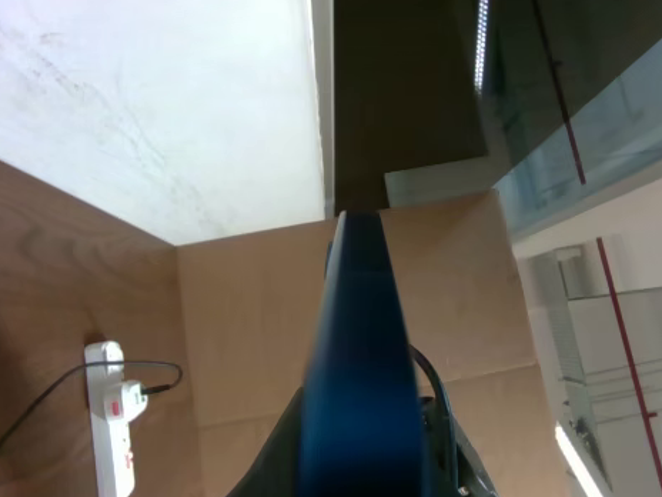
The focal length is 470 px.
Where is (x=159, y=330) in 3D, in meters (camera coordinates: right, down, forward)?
(-0.328, 0.157, 0.900)

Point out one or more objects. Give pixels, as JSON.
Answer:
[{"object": "phone", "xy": [354, 363]}]

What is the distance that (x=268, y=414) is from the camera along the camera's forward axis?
1.017 metres

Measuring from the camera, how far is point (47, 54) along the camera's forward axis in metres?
0.362

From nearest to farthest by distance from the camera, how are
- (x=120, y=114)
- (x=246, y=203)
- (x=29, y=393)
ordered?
(x=120, y=114), (x=29, y=393), (x=246, y=203)

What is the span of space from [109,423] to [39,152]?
34.6cm

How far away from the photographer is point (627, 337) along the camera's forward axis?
9.806ft

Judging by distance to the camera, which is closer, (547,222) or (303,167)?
(303,167)

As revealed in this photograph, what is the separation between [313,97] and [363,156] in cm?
41.0

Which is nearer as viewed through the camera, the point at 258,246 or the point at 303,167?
the point at 303,167

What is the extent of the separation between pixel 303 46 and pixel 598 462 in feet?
11.776

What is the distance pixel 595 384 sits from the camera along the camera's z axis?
3.086 metres

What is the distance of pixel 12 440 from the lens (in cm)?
46.9

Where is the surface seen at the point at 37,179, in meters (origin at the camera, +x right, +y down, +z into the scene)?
(-0.364, -0.086, 0.586)

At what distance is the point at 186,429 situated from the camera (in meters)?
0.958

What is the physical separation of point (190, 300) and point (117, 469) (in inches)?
19.16

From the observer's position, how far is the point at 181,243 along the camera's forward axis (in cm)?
107.0

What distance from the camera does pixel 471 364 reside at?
101.4cm
